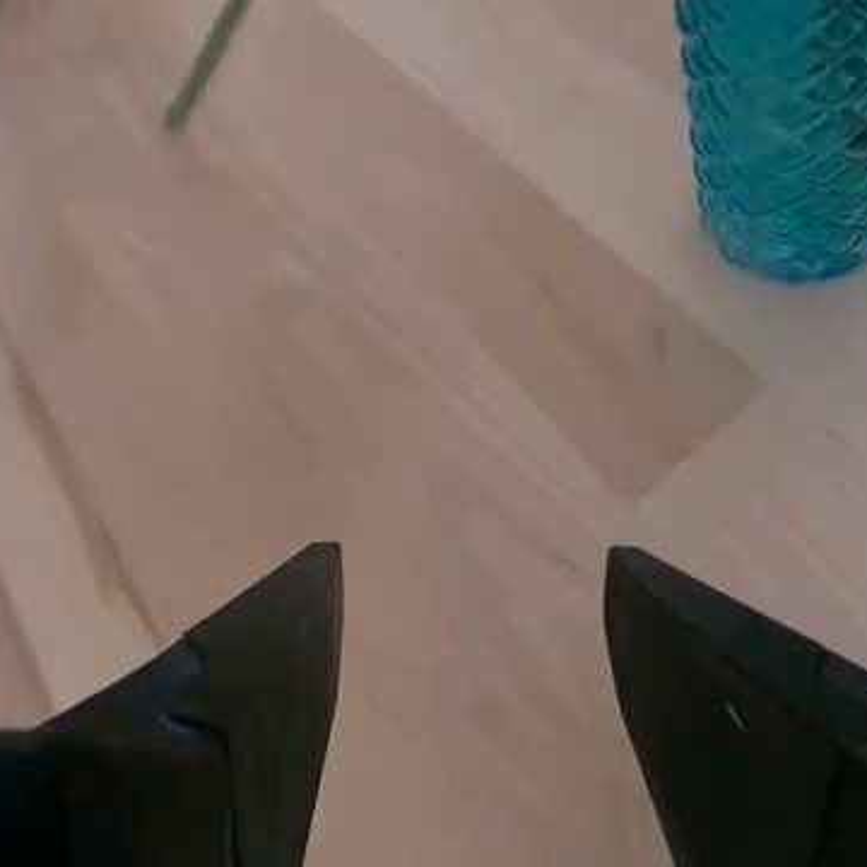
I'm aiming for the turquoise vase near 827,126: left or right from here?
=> right
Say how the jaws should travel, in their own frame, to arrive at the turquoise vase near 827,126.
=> right: 7.4 cm, up: 6.0 cm, forward: 7.2 cm
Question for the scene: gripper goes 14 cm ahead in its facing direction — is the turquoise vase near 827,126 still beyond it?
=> no
